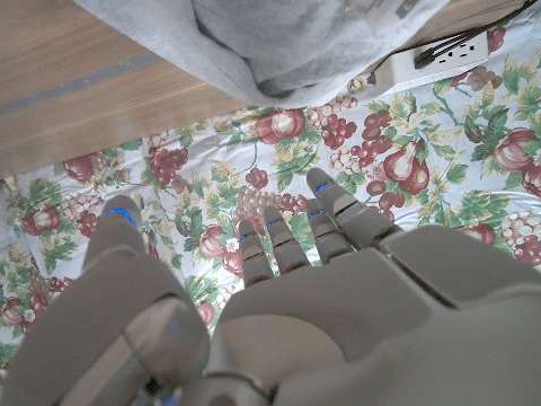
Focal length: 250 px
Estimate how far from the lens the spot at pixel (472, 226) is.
About 43.4 centimetres from the camera.
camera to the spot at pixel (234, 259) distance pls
It's roughly 53.6 centimetres from the lens.
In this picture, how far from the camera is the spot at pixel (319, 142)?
Depth: 46.4 centimetres.
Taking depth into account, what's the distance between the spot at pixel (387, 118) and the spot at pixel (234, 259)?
37.7 centimetres
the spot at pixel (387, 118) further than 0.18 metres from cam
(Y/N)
Y
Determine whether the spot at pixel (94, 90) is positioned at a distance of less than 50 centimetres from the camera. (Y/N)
Y
